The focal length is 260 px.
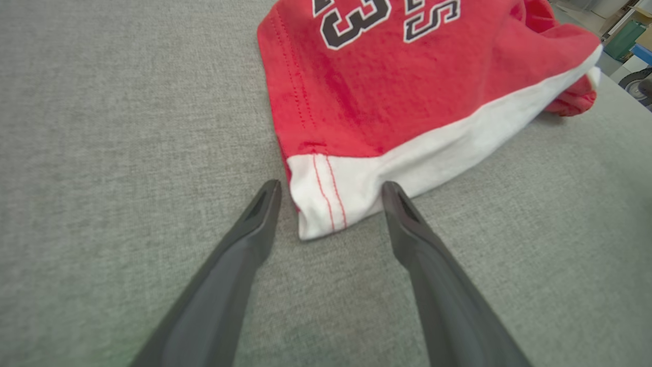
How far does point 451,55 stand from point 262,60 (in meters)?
0.09

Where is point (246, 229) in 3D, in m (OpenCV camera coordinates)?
(-0.024, 0.014, 0.078)

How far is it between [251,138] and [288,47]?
0.177ft

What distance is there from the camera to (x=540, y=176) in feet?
0.49

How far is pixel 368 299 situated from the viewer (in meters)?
0.09

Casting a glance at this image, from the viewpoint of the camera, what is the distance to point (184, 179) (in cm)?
9.0

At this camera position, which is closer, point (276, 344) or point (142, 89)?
point (276, 344)

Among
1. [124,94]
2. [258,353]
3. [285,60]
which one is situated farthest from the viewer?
[285,60]

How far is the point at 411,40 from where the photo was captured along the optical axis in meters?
0.10

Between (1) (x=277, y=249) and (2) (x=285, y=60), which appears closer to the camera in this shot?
(1) (x=277, y=249)

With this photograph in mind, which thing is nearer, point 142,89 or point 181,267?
point 181,267

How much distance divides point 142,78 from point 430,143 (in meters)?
0.13

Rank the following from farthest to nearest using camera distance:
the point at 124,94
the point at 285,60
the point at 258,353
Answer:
the point at 285,60 → the point at 124,94 → the point at 258,353

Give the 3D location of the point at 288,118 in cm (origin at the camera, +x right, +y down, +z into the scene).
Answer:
(-1.6, -2.8, 10.9)

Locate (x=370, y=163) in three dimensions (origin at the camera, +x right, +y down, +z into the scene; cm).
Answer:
(1.8, -0.8, 10.4)

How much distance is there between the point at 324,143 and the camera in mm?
103

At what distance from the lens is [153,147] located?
9.3 cm

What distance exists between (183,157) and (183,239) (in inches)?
1.25

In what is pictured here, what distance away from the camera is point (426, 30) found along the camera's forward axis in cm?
10.1

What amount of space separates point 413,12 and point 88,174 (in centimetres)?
13.5

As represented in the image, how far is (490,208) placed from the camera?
0.12 meters

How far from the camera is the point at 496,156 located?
145 millimetres

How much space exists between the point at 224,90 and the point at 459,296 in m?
0.12
